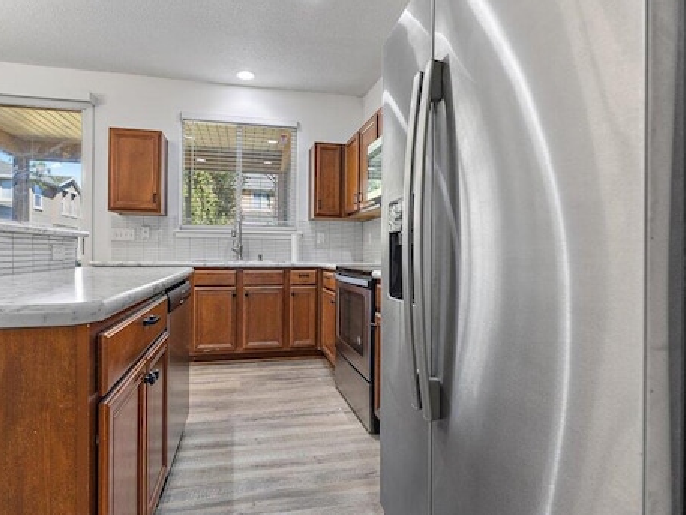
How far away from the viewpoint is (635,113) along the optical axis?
1.79 ft

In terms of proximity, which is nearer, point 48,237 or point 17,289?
point 17,289

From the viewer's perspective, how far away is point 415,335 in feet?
3.41

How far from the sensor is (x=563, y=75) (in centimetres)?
65

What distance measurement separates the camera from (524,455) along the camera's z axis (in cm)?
75

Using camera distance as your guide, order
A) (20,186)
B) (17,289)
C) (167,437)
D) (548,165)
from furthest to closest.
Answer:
(20,186)
(167,437)
(17,289)
(548,165)

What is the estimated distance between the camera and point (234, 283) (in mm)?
3684

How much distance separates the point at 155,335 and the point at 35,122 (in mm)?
3838

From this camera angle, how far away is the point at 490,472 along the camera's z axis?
84 centimetres

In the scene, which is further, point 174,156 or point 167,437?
point 174,156

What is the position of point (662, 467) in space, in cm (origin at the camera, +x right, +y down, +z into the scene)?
(39, 26, 54)

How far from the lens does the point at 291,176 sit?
456 centimetres

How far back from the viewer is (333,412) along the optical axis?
2.58m

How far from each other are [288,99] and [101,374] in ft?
13.6

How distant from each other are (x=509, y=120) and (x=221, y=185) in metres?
3.97

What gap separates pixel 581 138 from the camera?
24.4 inches

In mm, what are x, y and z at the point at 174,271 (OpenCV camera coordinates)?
(-852, 68, 2077)

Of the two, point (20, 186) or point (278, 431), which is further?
point (20, 186)

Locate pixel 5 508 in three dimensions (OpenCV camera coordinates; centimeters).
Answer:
(-62, 46, 73)

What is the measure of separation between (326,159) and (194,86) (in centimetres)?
153

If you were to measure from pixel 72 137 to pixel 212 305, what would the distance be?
2230 mm

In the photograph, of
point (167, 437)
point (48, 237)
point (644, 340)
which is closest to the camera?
point (644, 340)

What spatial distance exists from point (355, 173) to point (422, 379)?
3267mm
